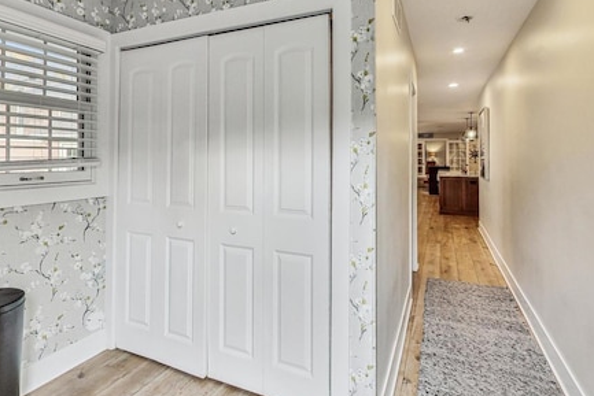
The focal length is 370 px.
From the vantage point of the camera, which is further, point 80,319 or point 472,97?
point 472,97

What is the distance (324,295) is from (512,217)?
284 cm

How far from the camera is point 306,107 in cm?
187

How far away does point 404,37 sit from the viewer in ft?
9.30

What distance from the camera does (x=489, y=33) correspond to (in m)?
3.51

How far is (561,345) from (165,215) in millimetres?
2520

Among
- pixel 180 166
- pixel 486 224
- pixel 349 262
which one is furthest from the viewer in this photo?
pixel 486 224

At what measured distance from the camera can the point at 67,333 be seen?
7.22 feet

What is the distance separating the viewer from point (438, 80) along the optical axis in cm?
538

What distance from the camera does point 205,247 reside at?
2145 mm

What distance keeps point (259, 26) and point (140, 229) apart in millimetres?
1453

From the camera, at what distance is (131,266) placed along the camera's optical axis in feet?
7.85

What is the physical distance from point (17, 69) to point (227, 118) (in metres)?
1.13

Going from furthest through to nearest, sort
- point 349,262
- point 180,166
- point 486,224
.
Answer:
point 486,224, point 180,166, point 349,262

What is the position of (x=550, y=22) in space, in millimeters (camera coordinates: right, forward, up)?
(1610, 2498, 1123)

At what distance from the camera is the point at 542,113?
2.69 m

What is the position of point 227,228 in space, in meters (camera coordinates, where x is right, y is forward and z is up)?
(-0.41, 2.09, -0.17)

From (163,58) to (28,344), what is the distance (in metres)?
1.86

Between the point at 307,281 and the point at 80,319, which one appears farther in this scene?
the point at 80,319

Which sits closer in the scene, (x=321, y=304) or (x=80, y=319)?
(x=321, y=304)

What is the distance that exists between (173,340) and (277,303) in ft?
2.62

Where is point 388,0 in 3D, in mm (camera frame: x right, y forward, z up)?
(495, 2081, 1087)

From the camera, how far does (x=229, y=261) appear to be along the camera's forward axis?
2.09 metres
